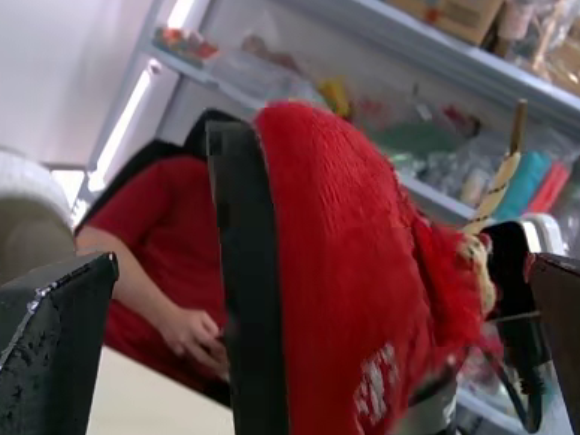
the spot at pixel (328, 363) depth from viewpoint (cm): 11.2
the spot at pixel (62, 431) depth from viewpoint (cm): 7.7
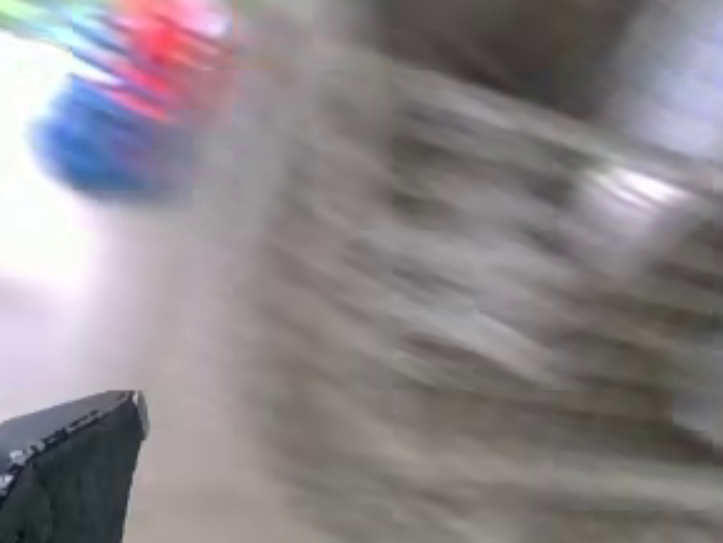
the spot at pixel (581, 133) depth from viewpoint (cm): 23.0
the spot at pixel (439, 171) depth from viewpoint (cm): 21.6
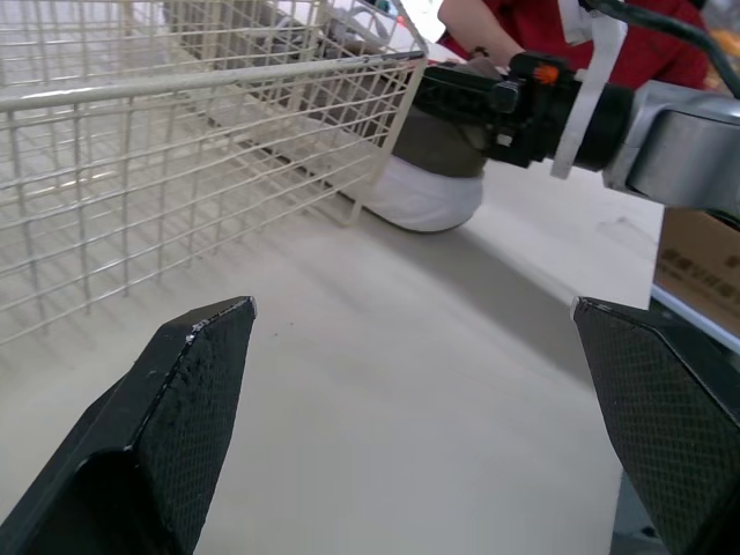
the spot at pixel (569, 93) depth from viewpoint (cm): 22.5
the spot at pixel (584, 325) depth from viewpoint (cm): 9.4
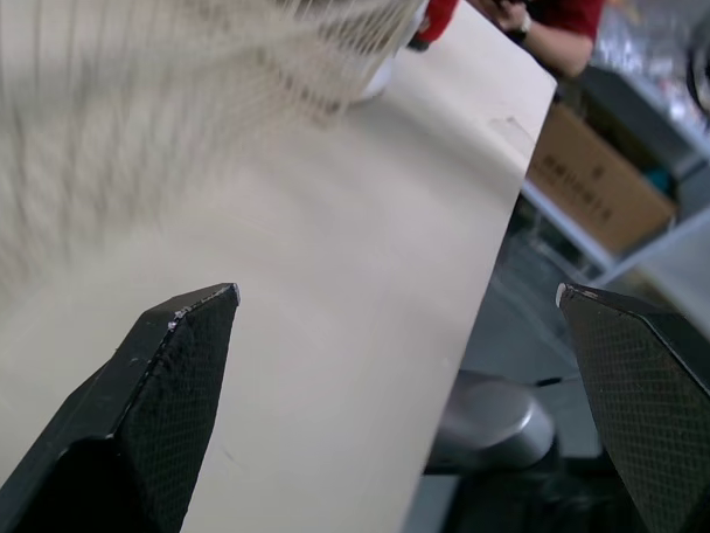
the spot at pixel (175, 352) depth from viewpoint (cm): 7.0
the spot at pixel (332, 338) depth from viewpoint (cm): 20.6
